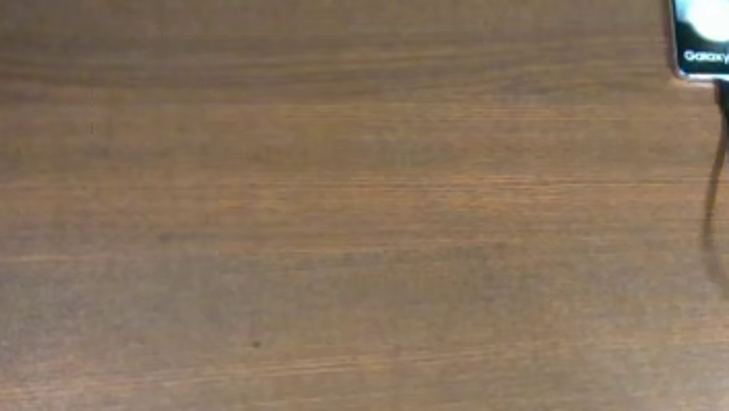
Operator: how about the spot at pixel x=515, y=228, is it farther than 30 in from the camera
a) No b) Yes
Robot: a
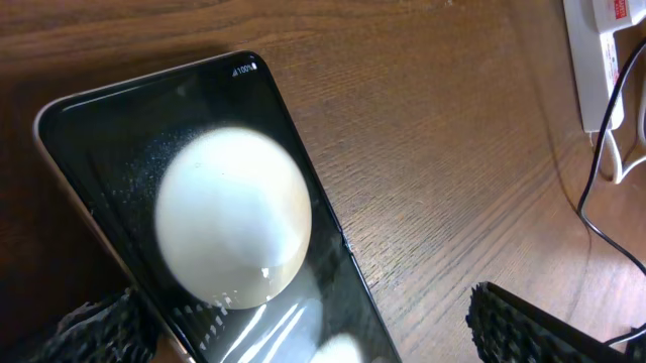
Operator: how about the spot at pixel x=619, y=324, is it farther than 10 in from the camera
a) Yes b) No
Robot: a
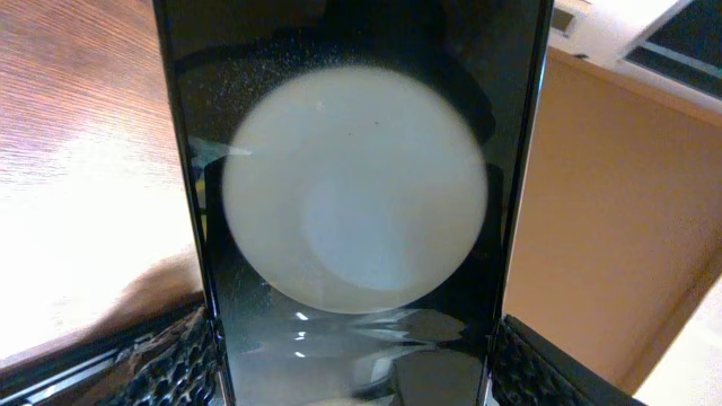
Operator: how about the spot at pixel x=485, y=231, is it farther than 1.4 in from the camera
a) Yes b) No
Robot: a
